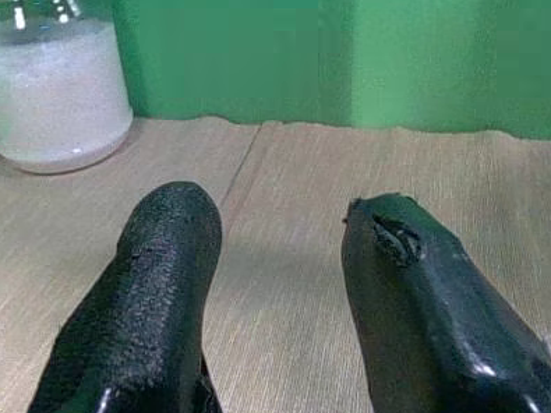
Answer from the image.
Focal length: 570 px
i need the depth for the spot at pixel (405, 59)
Measure in inches. Leave out the unit.
=> 15.3
The spot at pixel (440, 131) is further than the spot at pixel (124, 320) by how much? Measure in inches. Leave out the unit.
=> 13.9
What depth does the camera see the spot at pixel (500, 48) at? Measure in inches. Leave out the unit.
=> 14.7
How far is the spot at pixel (480, 338) from where the picture was taken? Measure in inches. Leave out the unit.
=> 2.5
Find the distance between the spot at pixel (382, 42) and the camera. Measure in inches. Leave out the unit.
=> 15.2
Give me the depth of the spot at pixel (318, 161). Measure in inches. Leave out the unit.
=> 15.4
